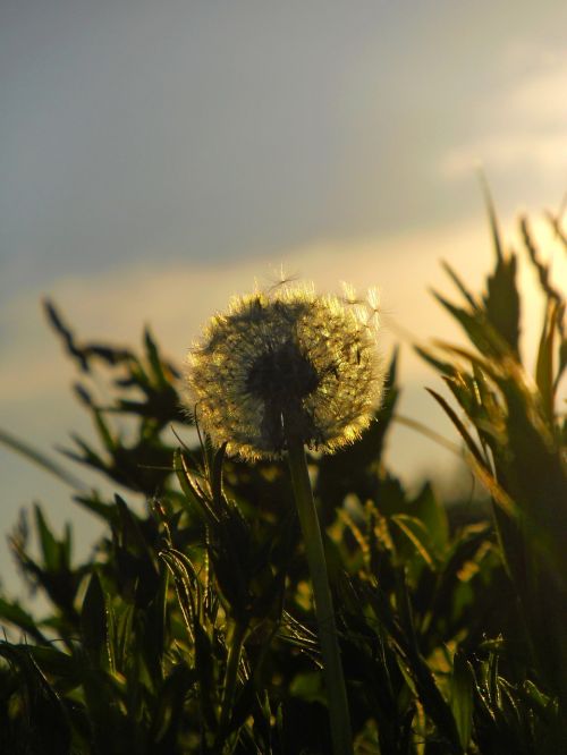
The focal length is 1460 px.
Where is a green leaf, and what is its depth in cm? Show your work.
Position in the image: (504, 302)
Edge pixels: (500, 254), (517, 357)
Span in the image = √((517 - 500)² + (357 - 254)²) = 104 px
Physical span ≈ 2.5 cm
Depth = focal length × physical span / span in the image = 1460 × 2.5 / 104 = 35.1 cm
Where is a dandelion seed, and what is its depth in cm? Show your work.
Position in the image: (285, 373)
Edge pixels: (185, 396), (375, 350)
Span in the image = √((375 - 185)² + (396 - 350)²) = 195 px
Physical span ≈ 4.9 cm
Depth = focal length × physical span / span in the image = 1460 × 4.9 / 195 = 36.7 cm
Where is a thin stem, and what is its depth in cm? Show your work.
Position in the image: (231, 677)
Edge pixels: (218, 745), (239, 622)
Span in the image = √((239 - 218)² + (745 - 622)²) = 125 px
Physical span ≈ 2.6 cm
Depth = focal length × physical span / span in the image = 1460 × 2.6 / 125 = 30.4 cm
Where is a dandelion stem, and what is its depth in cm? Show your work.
Position in the image: (322, 601)
Edge pixels: (288, 433), (347, 753)
Span in the image = √((347 - 288)² + (753 - 433)²) = 325 px
Physical span ≈ 7.0 cm
Depth = focal length × physical span / span in the image = 1460 × 7.0 / 325 = 31.4 cm
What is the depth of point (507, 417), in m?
0.330
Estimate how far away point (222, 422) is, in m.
0.370
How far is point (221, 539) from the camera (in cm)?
32.0
